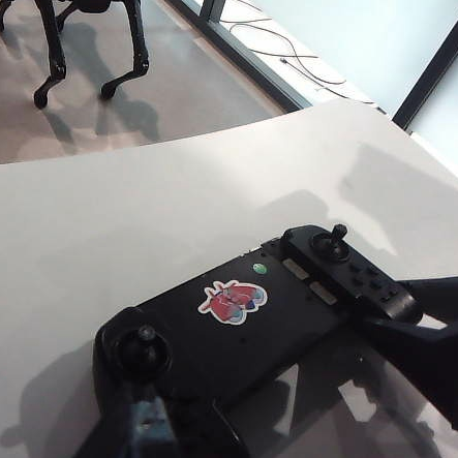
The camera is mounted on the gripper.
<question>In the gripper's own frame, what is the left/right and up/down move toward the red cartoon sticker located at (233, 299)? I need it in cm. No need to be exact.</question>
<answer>4 centimetres to the right and 13 centimetres down</answer>
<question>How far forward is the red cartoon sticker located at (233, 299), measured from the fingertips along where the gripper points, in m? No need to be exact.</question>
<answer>0.19 metres</answer>
